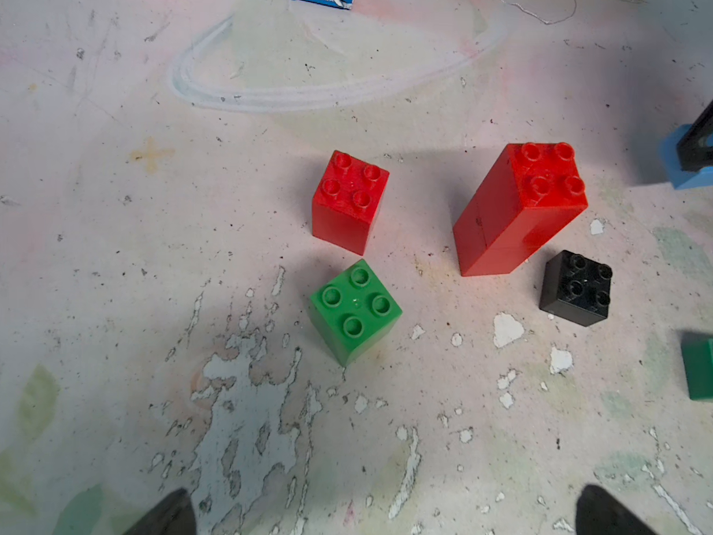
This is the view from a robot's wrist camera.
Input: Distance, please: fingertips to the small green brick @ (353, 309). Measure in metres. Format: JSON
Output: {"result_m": 0.092}
